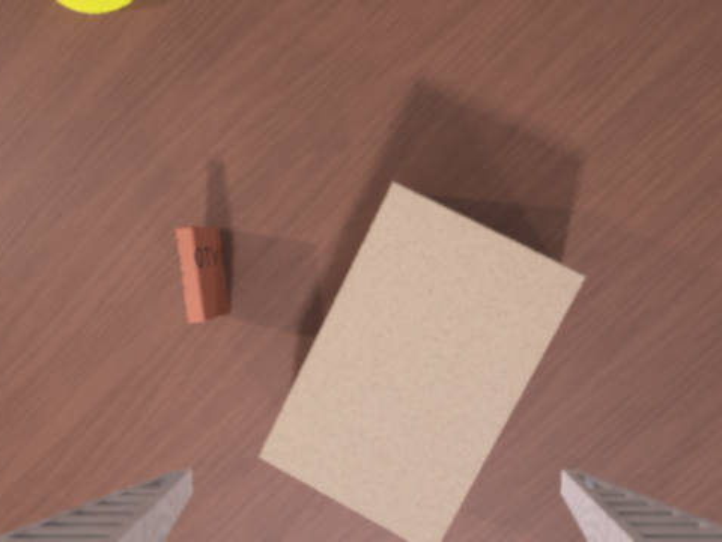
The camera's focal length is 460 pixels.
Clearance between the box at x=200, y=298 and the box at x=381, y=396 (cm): 6.0 cm
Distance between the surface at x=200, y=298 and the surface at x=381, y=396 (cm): 10.8 cm
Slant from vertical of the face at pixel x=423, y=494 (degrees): 90 degrees
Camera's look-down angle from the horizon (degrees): 80 degrees
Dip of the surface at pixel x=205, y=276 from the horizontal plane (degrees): 88 degrees
